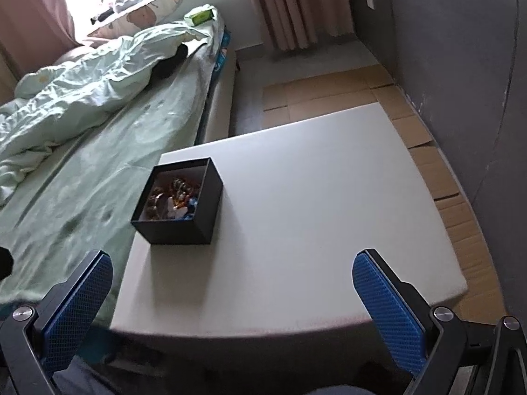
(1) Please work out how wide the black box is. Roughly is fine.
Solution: about 5 inches
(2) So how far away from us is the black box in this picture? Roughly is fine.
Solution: about 14 inches
